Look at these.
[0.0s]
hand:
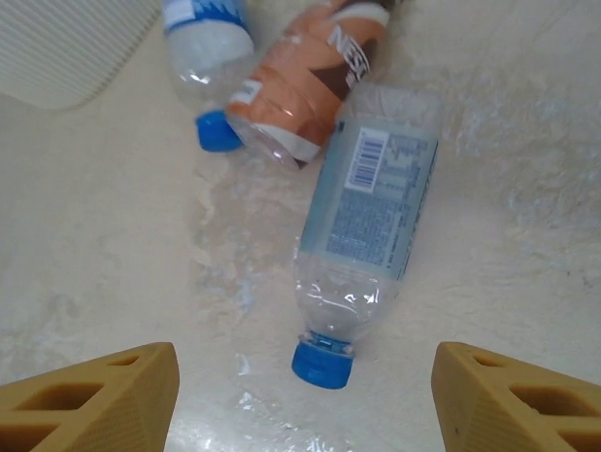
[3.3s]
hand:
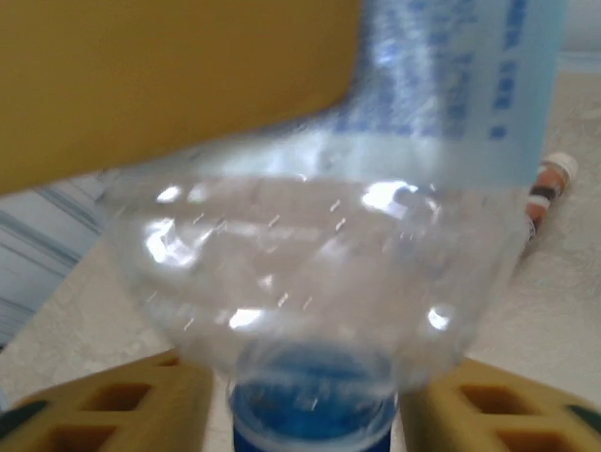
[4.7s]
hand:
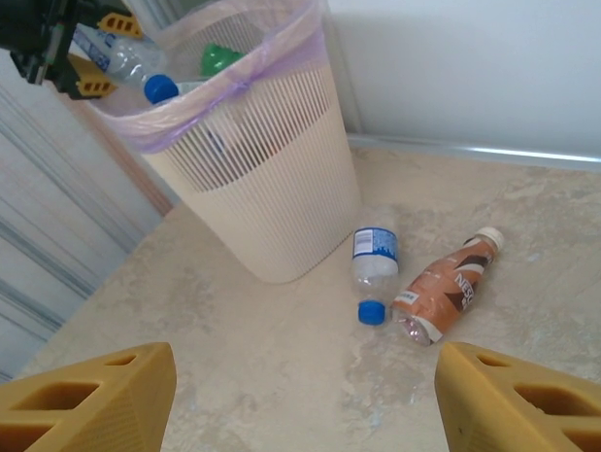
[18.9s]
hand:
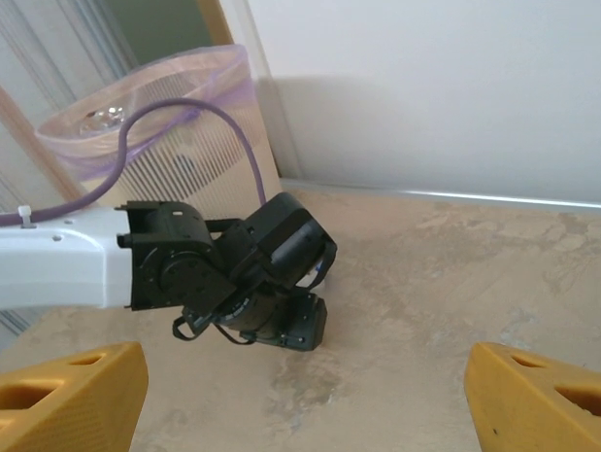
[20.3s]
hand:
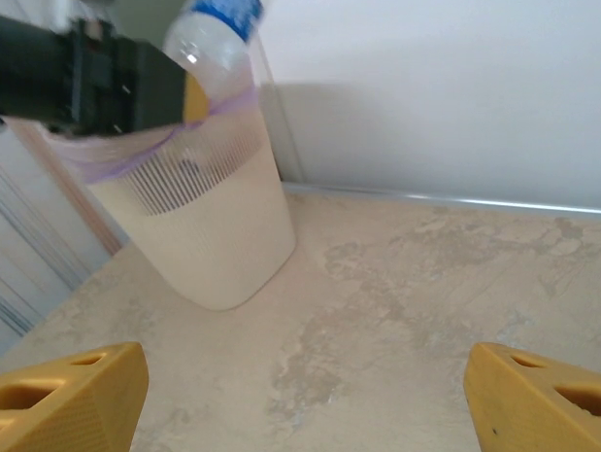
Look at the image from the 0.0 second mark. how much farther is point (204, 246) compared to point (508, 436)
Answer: 20.7 cm.
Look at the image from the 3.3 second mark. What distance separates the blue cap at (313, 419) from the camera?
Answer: 4.3 cm.
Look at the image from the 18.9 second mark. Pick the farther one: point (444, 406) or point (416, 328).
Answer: Point (416, 328).
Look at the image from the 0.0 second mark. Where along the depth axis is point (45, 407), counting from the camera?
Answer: 7.0 cm.
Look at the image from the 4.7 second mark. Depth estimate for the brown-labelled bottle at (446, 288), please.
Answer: 39.4 cm.
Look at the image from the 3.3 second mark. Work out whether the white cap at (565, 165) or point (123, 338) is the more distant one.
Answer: Point (123, 338).
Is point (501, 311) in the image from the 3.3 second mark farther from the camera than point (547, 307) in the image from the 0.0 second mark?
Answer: Yes.
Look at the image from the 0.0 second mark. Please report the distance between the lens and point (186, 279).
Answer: 26.8 cm.
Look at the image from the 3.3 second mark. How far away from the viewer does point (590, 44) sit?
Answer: 49.7 cm.
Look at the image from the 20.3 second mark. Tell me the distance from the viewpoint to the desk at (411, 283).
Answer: 52.6 cm.
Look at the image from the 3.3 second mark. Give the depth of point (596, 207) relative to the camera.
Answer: 35.1 cm.
